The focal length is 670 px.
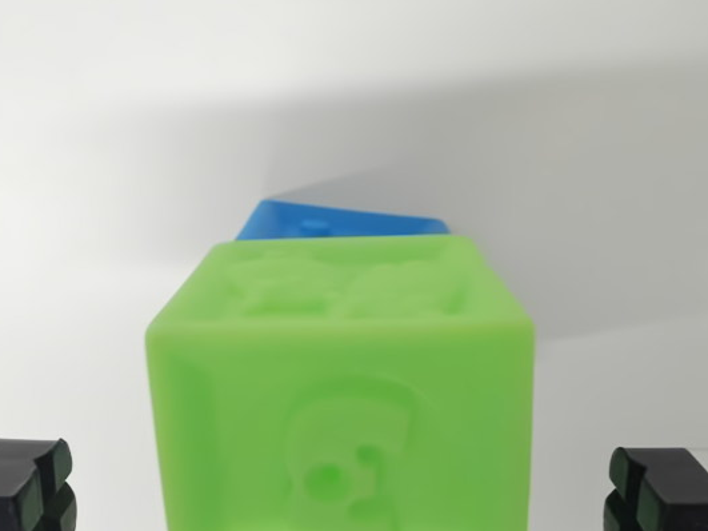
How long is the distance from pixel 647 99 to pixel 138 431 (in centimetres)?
18.0

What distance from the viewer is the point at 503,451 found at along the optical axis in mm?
103

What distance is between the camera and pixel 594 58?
0.185m

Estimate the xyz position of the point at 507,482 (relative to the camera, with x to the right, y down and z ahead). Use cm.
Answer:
(2.4, 3.4, 10.4)

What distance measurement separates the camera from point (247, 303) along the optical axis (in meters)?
0.106

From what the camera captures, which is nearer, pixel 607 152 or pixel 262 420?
pixel 262 420

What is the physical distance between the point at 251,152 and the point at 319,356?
106 mm

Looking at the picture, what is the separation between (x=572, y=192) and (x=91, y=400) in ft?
0.519

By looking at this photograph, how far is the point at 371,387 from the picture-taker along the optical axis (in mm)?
99

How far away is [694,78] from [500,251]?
0.227 feet

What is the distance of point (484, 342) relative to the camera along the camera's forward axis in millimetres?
98

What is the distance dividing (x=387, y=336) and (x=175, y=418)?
3.3 cm

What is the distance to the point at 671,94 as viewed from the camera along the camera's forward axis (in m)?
0.187

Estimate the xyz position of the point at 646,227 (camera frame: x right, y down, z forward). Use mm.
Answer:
(85, -11, 197)

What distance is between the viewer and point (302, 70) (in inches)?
7.29

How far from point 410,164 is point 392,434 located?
0.347 ft

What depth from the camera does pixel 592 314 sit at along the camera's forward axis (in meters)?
0.204

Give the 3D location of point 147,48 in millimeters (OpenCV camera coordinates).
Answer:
(-55, -58, 184)

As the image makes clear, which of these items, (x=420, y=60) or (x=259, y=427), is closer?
(x=259, y=427)

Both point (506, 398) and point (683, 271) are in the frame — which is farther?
point (683, 271)

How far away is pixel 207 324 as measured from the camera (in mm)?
98
